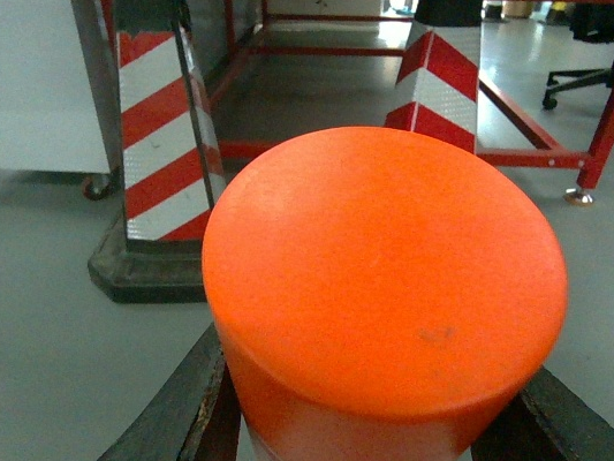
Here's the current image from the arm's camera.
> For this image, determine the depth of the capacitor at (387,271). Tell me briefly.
The estimated depth of the capacitor at (387,271) from the camera is 60 millimeters.
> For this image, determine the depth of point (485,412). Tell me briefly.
The estimated depth of point (485,412) from the camera is 61 millimeters.
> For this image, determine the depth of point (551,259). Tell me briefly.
The estimated depth of point (551,259) from the camera is 64 millimeters.
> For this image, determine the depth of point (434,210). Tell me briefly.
The estimated depth of point (434,210) from the camera is 63 millimeters.
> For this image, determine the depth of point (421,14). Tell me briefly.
The estimated depth of point (421,14) from the camera is 873 millimeters.
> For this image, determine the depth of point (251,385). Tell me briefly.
The estimated depth of point (251,385) from the camera is 66 millimeters.
